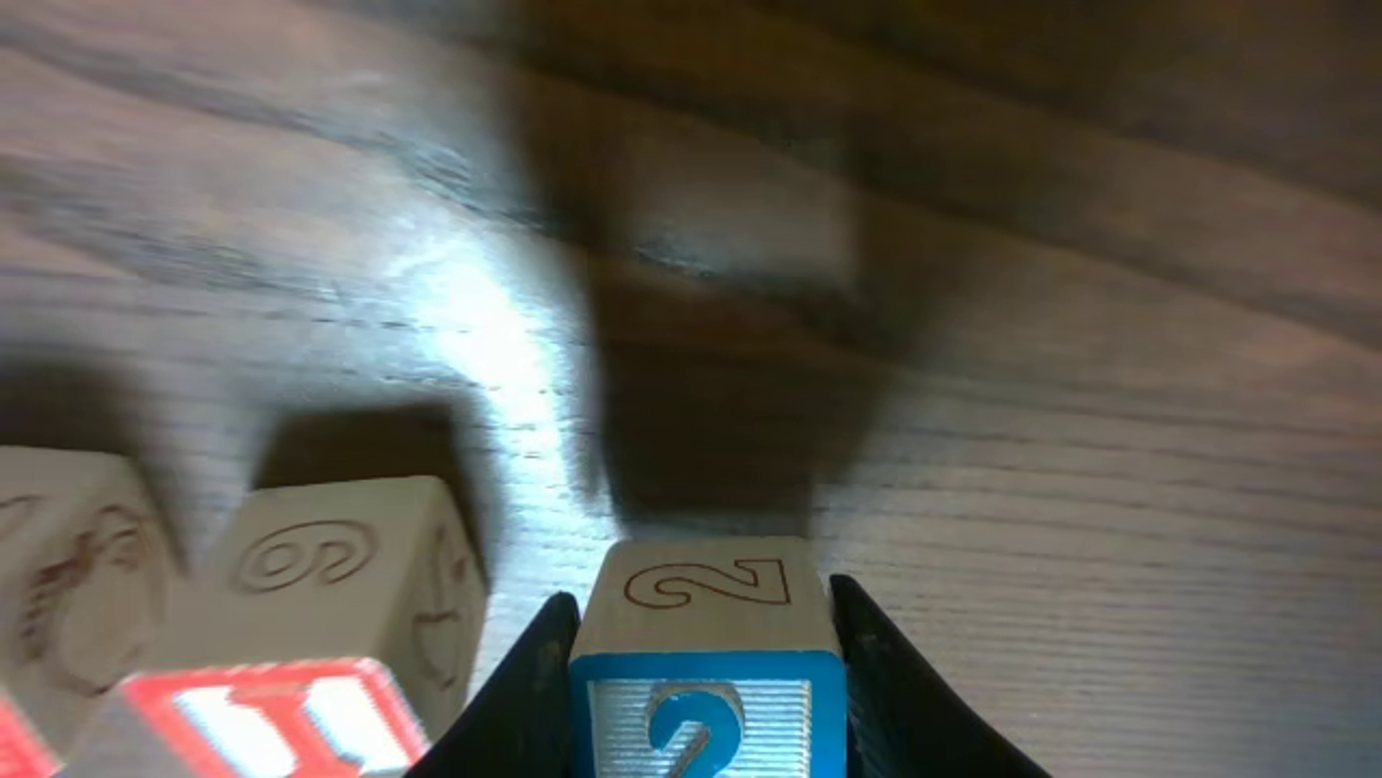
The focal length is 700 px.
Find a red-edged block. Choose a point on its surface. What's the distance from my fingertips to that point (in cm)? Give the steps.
Where the fingertips would meet: pixel (682, 642), depth ≈ 9.5 cm
Red-edged block: pixel (299, 720), depth ≈ 8.2 cm
Forward = object depth − fingertip depth = 8.2 − 9.5 = -1.3 cm
Right of the fingertips ≈ -4.5 cm
Down from the fingertips ≈ 0.5 cm
Straight-line distance = √(forward² + right² + down²) = √((-1.3)² + (-4.5)² + 0.5²) = 4.7 cm
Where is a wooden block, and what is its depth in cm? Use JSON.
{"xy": [89, 569], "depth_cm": 9.0}
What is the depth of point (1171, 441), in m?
0.10
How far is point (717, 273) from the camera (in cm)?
8.5
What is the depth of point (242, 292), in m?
0.08
